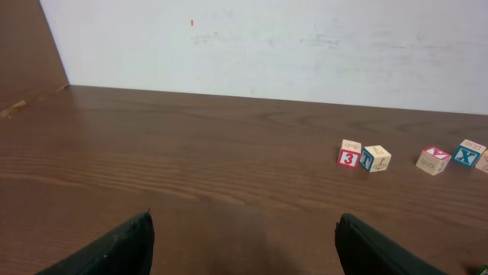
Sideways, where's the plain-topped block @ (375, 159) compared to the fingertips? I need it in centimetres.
19.8 cm to the right

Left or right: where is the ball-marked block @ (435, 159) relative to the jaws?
right

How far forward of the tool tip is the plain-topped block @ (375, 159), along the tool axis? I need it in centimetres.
25.2 cm

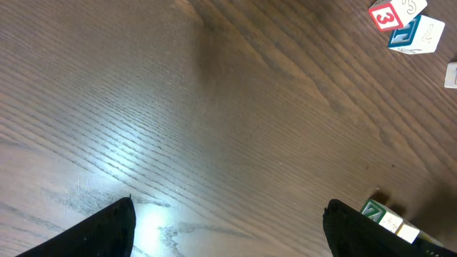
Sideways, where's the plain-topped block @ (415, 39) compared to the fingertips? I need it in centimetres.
18.8 cm to the right

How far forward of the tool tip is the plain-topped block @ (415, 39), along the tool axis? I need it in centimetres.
17.8 cm

